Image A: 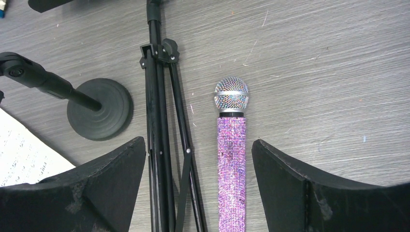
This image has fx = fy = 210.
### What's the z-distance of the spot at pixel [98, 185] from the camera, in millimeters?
82 mm

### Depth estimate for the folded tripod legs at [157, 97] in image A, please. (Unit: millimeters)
307 mm

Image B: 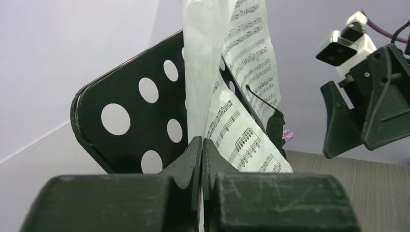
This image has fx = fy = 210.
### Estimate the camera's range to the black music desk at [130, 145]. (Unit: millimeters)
150 mm

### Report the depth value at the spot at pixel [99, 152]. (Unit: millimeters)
131 mm

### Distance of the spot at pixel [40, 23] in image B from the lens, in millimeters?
540 mm

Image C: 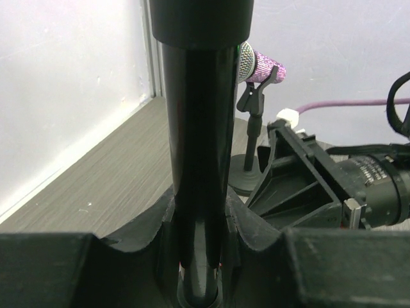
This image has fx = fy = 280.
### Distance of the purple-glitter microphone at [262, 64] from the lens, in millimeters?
356 mm

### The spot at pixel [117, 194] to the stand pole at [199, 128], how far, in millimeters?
485 mm

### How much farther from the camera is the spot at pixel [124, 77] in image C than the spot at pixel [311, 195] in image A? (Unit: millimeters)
614 mm

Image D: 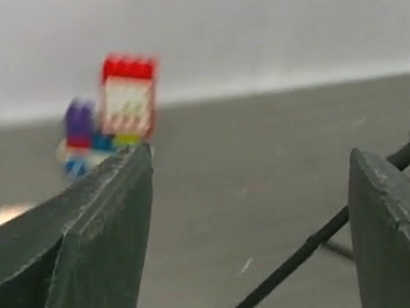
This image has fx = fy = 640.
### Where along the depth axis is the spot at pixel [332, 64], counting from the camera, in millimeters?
1094 mm

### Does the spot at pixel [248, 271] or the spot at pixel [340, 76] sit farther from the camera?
The spot at pixel [340, 76]

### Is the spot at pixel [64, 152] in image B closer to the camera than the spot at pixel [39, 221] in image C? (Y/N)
N

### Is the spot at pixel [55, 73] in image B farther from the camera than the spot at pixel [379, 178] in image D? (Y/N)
Y

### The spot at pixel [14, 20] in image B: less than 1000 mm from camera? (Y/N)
Y

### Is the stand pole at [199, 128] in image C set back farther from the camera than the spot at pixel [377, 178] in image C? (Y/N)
N

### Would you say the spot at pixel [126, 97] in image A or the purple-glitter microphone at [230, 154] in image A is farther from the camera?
The spot at pixel [126, 97] in image A

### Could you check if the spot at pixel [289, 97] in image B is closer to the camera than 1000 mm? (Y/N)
Y

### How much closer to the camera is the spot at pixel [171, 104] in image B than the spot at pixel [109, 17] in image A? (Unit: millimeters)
201 mm

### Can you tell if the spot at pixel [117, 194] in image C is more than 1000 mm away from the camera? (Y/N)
N

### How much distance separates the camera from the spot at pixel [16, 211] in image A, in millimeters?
50 mm

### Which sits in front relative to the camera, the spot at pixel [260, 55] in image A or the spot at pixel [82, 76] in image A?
The spot at pixel [260, 55] in image A

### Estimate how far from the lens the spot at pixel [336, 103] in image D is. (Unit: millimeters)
1030 mm

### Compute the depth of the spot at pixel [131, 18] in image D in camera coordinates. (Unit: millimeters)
920 mm

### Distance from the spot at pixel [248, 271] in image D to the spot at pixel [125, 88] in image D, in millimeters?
261 mm

